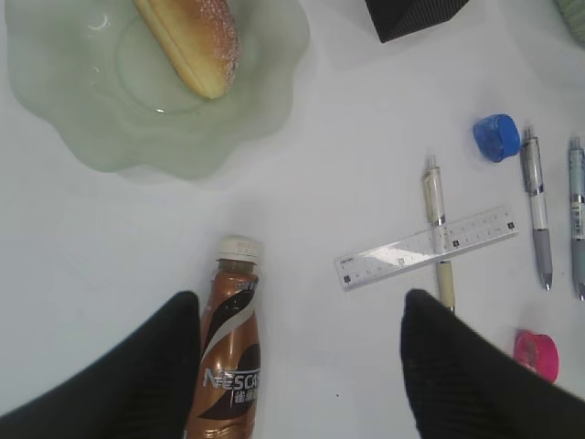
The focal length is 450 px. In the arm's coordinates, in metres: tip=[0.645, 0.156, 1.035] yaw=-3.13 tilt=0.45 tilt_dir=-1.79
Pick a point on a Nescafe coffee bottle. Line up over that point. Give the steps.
Nescafe coffee bottle: pixel (228, 381)
Where the gripper would land: (262, 261)
Offset right in the image ≈ -0.024 m
Offset up in the image ≈ -0.081 m
Image right, in the arm's axes = (cos(yaw), sin(yaw)) = (cos(-3.13), sin(-3.13)) = (-1.000, -0.012)
Image up, in the arm's axes = (-sin(yaw), cos(yaw)) = (0.012, -1.000)
Move = offset right × image right + offset up × image up = -0.024 × (-1.000, -0.012) + (-0.081) × (0.012, -1.000) = (0.023, 0.081) m
Target = tip + move = (0.645, 0.156) + (0.023, 0.081) = (0.668, 0.237) m
Distance to move = √(0.023² + 0.081²) = 0.084 m
Already lined up (within 0.02 m)? 0.084 ≥ 0.02, so no
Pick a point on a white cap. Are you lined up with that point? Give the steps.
White cap: pixel (234, 247)
Where the gripper would land: (262, 261)
Offset right in the image ≈ -0.023 m
Offset up in the image ≈ 0.013 m
Image right, in the arm's axes = (cos(yaw), sin(yaw)) = (cos(-3.13), sin(-3.13)) = (-1.000, -0.012)
Image up, in the arm's axes = (-sin(yaw), cos(yaw)) = (0.012, -1.000)
Move = offset right × image right + offset up × image up = -0.023 × (-1.000, -0.012) + 0.013 × (0.012, -1.000) = (0.023, -0.013) m
Target = tip + move = (0.645, 0.156) + (0.023, -0.013) = (0.668, 0.143) m
Distance to move = √(0.023² + (-0.013)²) = 0.026 m
Lined up (within 0.02 m)? 0.026 ≥ 0.02, so no
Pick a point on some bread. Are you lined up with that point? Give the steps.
Bread: pixel (196, 32)
Where the gripper would land: (262, 261)
Offset right in the image ≈ -0.054 m
Offset up in the image ≈ 0.172 m
Image right, in the arm's axes = (cos(yaw), sin(yaw)) = (cos(-3.13), sin(-3.13)) = (-1.000, -0.012)
Image up, in the arm's axes = (-sin(yaw), cos(yaw)) = (0.012, -1.000)
Move = offset right × image right + offset up × image up = -0.054 × (-1.000, -0.012) + 0.172 × (0.012, -1.000) = (0.056, -0.171) m
Target = tip + move = (0.645, 0.156) + (0.056, -0.171) = (0.701, -0.015) m
Distance to move = √(0.056² + (-0.171)²) = 0.180 m
Lined up (within 0.02 m)? 0.180 ≥ 0.02, so no
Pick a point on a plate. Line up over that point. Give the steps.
Plate: pixel (90, 70)
Where the gripper would land: (262, 261)
Offset right in the image ≈ -0.142 m
Offset up in the image ≈ 0.155 m
Image right, in the arm's axes = (cos(yaw), sin(yaw)) = (cos(-3.13), sin(-3.13)) = (-1.000, -0.012)
Image up, in the arm's axes = (-sin(yaw), cos(yaw)) = (0.012, -1.000)
Move = offset right × image right + offset up × image up = -0.142 × (-1.000, -0.012) + 0.155 × (0.012, -1.000) = (0.144, -0.153) m
Target = tip + move = (0.645, 0.156) + (0.144, -0.153) = (0.789, 0.003) m
Distance to move = √(0.144² + (-0.153)²) = 0.210 m
Already lined up (within 0.02 m)? 0.210 ≥ 0.02, so no
